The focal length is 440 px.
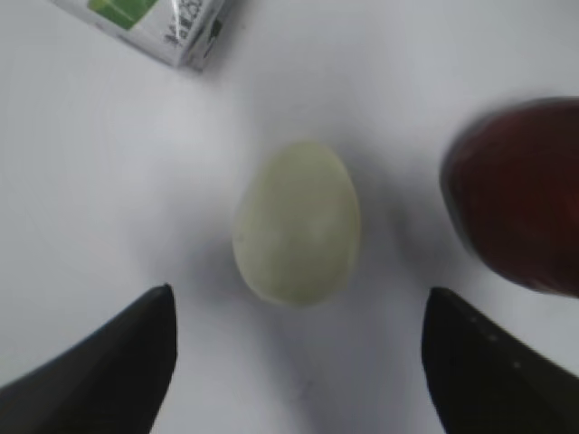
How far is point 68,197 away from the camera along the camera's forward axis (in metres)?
0.178

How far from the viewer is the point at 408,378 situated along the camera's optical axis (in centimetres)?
21.4

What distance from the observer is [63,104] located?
0.168m

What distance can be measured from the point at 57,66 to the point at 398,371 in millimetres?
195

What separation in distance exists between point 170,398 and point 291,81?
0.498 ft

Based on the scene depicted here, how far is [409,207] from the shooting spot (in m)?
0.190

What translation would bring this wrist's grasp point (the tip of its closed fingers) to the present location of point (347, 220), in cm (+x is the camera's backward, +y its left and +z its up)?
(-4.3, -1.8, 2.7)

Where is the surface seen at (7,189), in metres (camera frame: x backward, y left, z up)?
(-0.175, 0.111, 0.006)

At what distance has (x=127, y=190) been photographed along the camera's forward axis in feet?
0.586

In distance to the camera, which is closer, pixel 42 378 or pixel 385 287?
pixel 42 378

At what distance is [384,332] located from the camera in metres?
0.206

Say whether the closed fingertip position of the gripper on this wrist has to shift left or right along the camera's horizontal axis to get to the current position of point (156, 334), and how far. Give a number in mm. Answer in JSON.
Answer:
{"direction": "left", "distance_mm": 34}

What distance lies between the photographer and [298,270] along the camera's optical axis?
16.2cm

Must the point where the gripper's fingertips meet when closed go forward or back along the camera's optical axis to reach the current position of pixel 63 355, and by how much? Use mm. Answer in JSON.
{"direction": "back", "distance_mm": 36}

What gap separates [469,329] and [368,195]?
9.8 centimetres

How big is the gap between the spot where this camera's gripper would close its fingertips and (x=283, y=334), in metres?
0.086

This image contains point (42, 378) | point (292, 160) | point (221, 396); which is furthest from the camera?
point (221, 396)

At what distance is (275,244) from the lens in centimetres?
16.0

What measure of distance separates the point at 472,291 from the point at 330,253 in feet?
0.270

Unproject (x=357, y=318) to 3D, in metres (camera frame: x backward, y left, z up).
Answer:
(-0.203, -0.030, -0.052)

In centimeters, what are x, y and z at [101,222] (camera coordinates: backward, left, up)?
(-18.1, 7.7, -0.7)

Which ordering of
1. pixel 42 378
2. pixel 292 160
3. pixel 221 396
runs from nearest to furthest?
pixel 42 378 < pixel 292 160 < pixel 221 396

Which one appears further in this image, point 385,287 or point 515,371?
point 385,287

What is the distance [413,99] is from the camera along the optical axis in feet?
0.583

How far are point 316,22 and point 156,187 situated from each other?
89 mm

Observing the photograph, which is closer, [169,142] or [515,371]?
[515,371]

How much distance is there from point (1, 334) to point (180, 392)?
0.081 meters
